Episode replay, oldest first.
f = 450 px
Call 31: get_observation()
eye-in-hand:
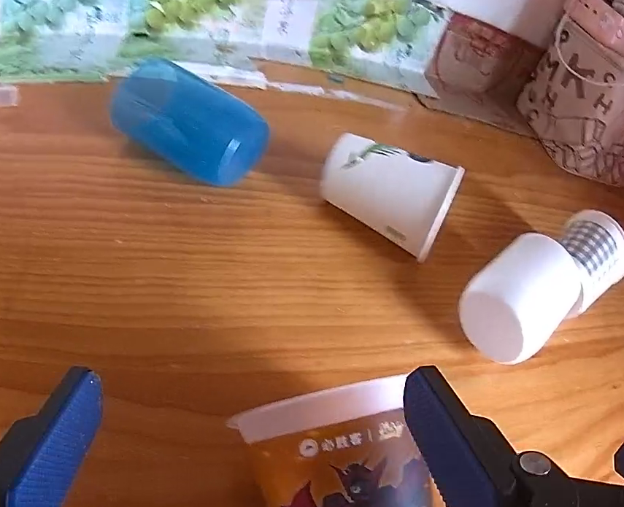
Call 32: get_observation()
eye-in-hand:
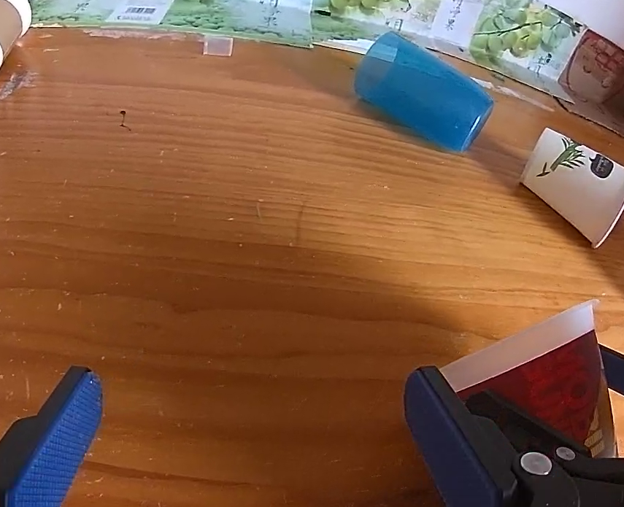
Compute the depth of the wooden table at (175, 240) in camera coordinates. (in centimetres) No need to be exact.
about 23 centimeters
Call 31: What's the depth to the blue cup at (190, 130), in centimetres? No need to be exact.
about 28 centimeters
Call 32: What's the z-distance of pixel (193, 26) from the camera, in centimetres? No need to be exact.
about 39 centimeters
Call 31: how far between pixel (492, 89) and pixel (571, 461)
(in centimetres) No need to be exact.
about 49 centimeters
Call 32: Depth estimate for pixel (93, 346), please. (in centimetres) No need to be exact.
about 19 centimeters
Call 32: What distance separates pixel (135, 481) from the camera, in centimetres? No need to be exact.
about 15 centimeters
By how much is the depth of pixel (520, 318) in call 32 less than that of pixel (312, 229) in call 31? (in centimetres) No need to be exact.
6 centimeters
